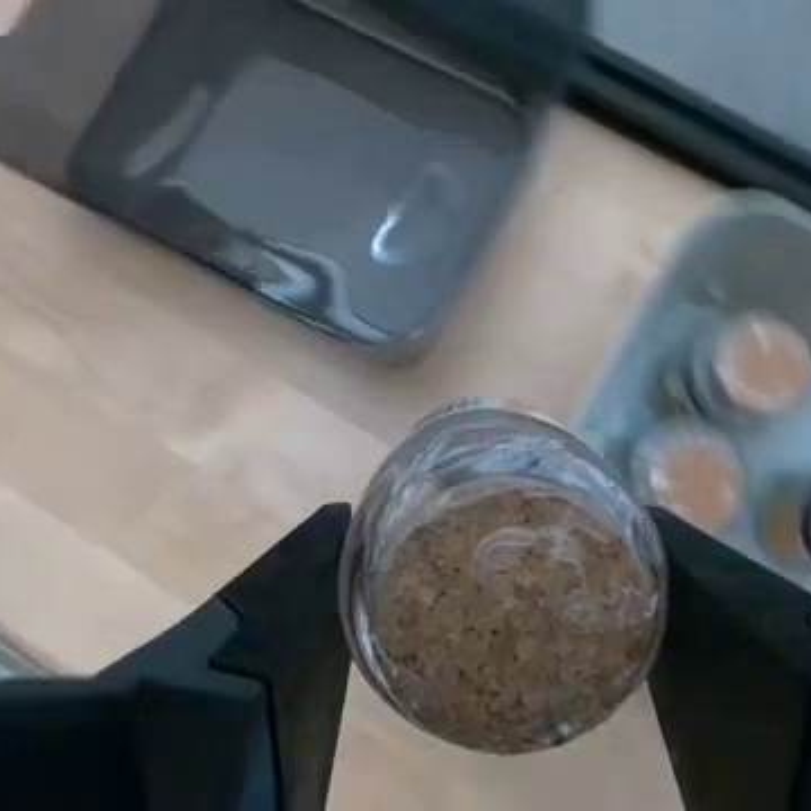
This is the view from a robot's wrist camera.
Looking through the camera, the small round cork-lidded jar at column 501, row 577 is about 3 inches away.
